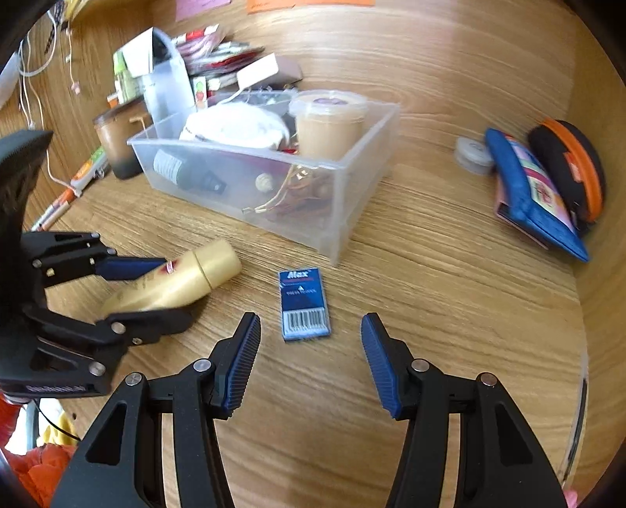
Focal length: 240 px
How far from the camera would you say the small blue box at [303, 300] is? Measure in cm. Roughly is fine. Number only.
14
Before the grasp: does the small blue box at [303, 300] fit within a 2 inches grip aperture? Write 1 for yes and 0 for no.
1
